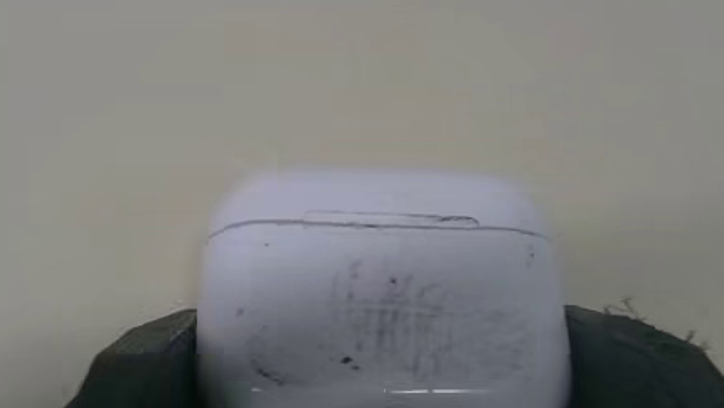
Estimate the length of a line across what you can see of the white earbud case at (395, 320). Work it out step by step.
Physical span ~ 5.0 cm
Opposite edges: (197, 320), (564, 320)
Span in pixels = 564 - 197 = 367 px
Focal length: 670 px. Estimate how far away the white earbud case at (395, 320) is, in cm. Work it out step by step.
Distance from the camera = focal length * physical span / span in pixels = 670 * 5.0 / 367 = 9.1 cm
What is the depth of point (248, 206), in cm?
9.3
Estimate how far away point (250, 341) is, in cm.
8.6
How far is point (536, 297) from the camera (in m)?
0.09
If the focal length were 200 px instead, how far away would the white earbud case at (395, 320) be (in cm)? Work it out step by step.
Distance from the camera = focal length * physical span / span in pixels = 200 * 5.0 / 367 = 2.7 cm
